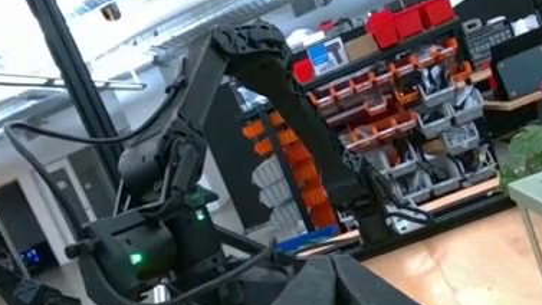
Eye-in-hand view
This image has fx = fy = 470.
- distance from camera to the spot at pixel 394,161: 95.4 inches
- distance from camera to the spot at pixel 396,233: 29.6 inches
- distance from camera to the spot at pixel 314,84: 95.3 inches
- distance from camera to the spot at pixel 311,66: 95.5 inches
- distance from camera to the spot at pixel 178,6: 176.8 inches
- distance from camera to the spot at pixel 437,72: 90.1 inches
